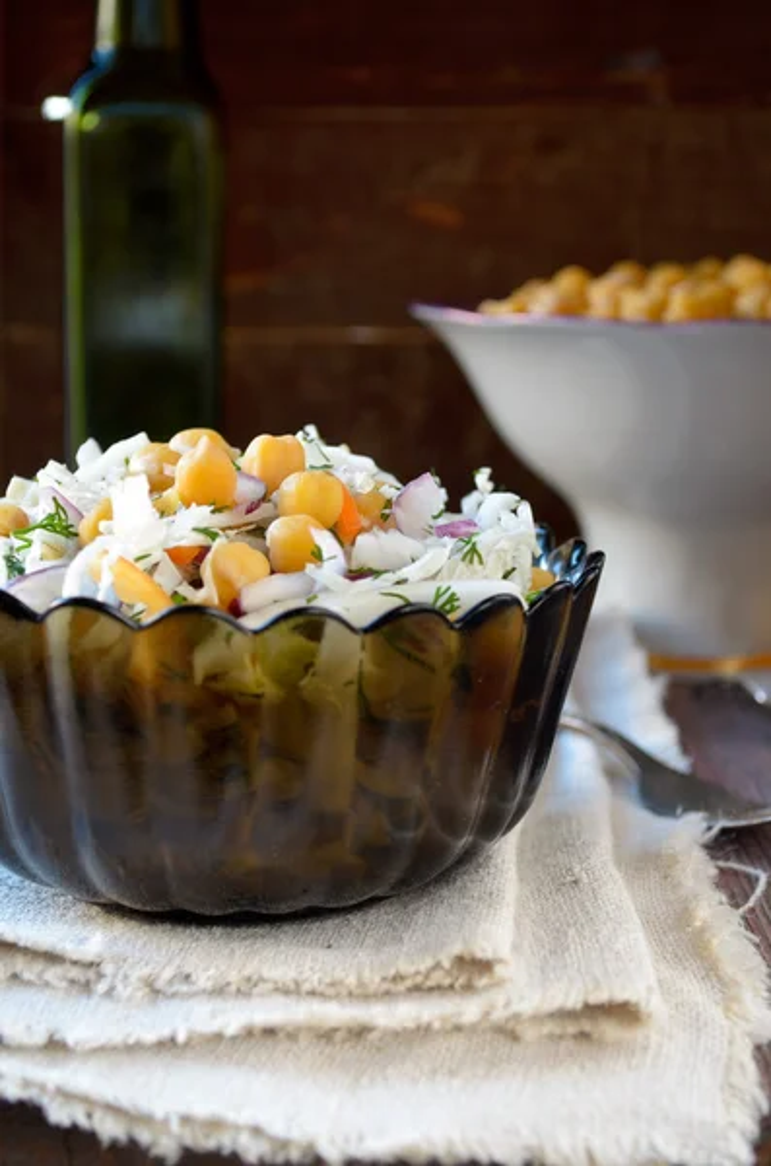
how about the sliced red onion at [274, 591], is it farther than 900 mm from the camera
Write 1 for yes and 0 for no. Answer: 0
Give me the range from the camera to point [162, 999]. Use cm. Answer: Around 42.7 cm
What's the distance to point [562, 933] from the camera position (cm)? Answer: Around 45.2 cm
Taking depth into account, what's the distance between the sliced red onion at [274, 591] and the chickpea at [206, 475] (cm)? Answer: Around 3.3 cm
